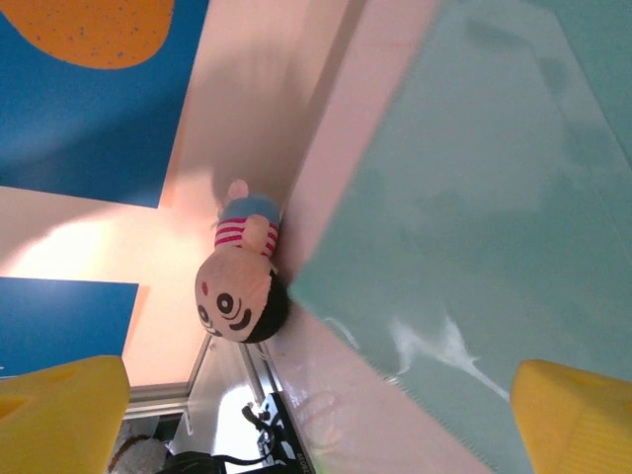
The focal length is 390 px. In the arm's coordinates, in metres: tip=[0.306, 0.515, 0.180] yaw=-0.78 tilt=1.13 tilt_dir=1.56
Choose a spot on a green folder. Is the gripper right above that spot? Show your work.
Green folder: at (494, 197)
Spot straight below the gripper: (604, 355)
Offset right in the image ≈ -0.045 m
Offset up in the image ≈ 0.091 m
Image right, in the arm's axes = (cos(yaw), sin(yaw)) = (cos(-0.78), sin(-0.78)) = (0.711, -0.703)
Image up, in the arm's axes = (-sin(yaw), cos(yaw)) = (0.703, 0.711)
Move = offset right × image right + offset up × image up = -0.045 × (0.711, -0.703) + 0.091 × (0.703, 0.711) = (0.032, 0.096) m
Target = tip + move = (0.306, 0.515) + (0.032, 0.096) = (0.338, 0.611) m
Length of the move = √(0.032² + 0.096²) = 0.101 m
Lined up (within 0.02 m)? 0.101 ≥ 0.02, so no
